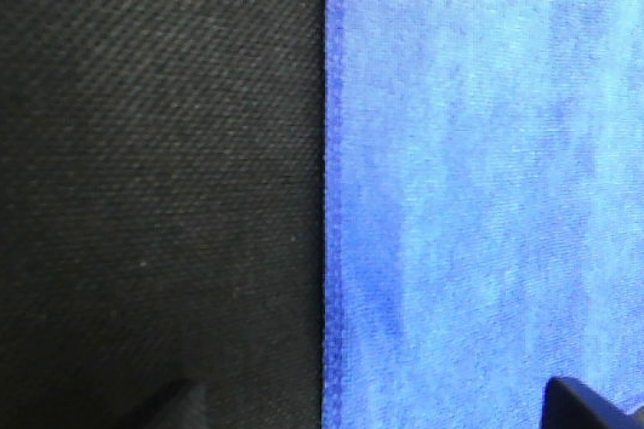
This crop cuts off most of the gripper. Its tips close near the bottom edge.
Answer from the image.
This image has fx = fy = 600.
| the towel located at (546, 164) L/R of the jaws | right |
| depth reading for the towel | 209 millimetres |
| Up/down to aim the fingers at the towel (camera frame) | up |
